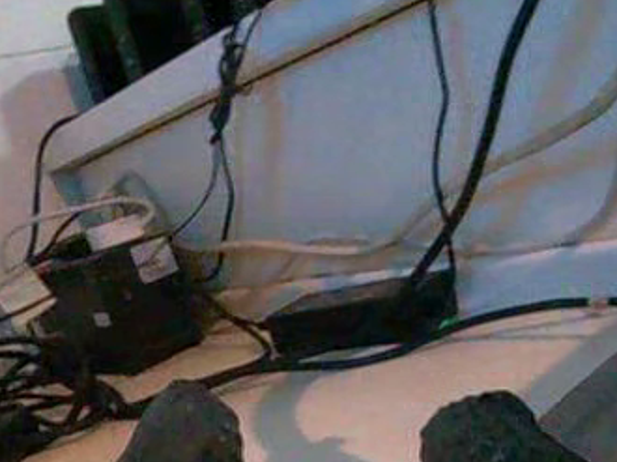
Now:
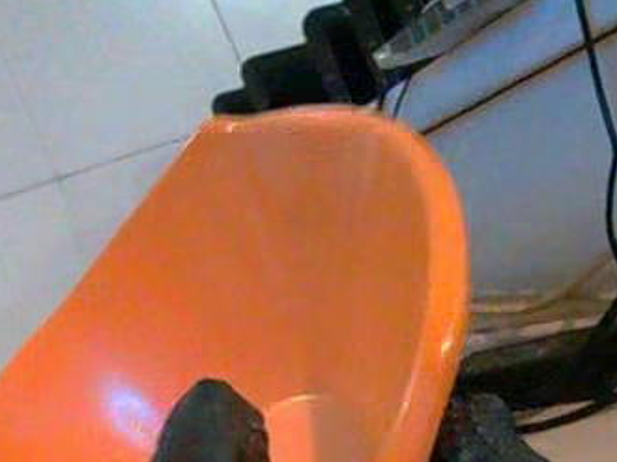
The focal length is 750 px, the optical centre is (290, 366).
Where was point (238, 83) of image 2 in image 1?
out of view
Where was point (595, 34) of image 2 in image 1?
out of view
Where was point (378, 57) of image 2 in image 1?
out of view
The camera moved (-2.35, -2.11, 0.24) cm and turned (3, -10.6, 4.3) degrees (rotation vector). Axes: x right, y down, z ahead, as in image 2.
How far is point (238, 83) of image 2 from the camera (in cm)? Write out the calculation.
Same point in image 1: out of view, so can't triangulate
Depth: about 92.6 cm
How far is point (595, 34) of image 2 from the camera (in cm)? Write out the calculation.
Same point in image 1: out of view, so can't triangulate
Depth: about 40.8 cm
